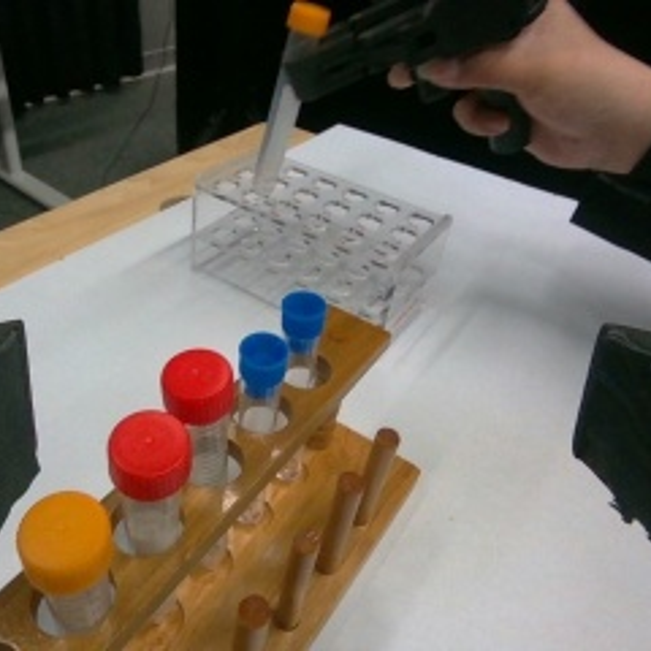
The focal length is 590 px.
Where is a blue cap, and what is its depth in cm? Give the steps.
Location: (264, 351)
Opposite edges: (263, 332), (263, 391)
Size in the image = 391 - 332 = 59 px
True size ≈ 2.0 cm
Depth = focal length × true size / size in the image = 590 × 2.0 / 59 = 20.0 cm
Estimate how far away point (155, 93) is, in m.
2.495
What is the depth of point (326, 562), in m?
0.240
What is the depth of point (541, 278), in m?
0.463
